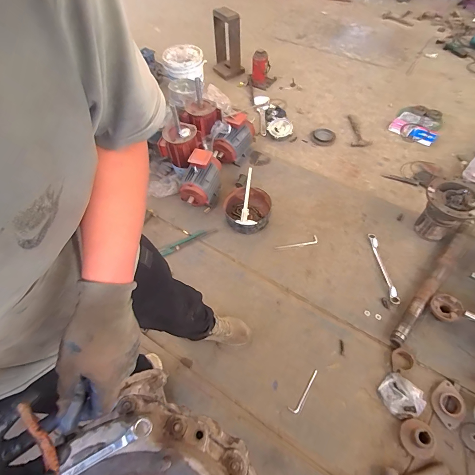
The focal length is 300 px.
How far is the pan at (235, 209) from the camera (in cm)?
162.4
